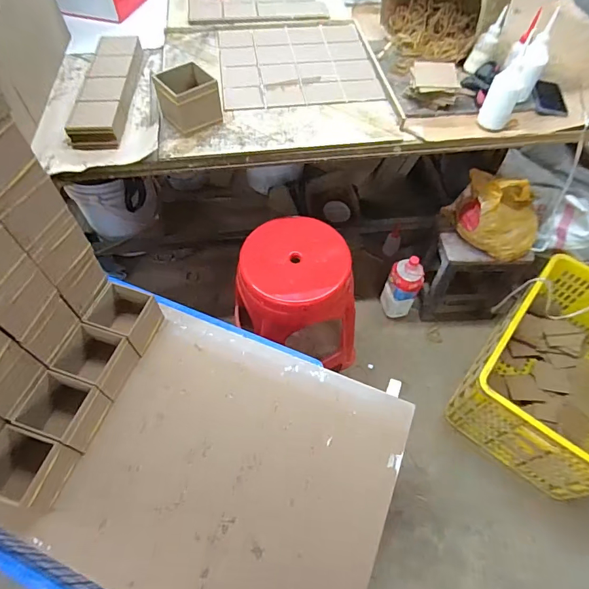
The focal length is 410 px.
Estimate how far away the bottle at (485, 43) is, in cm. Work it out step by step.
Edges: (507, 5), (469, 73)
Actual size ≈ 21.2 cm
Size in pixels = √((507 − 469)² + (73 − 5)²) = 78 px
Depth = focal length × actual size / size in pixels = 410 × 21.2 / 78 = 111.4 cm
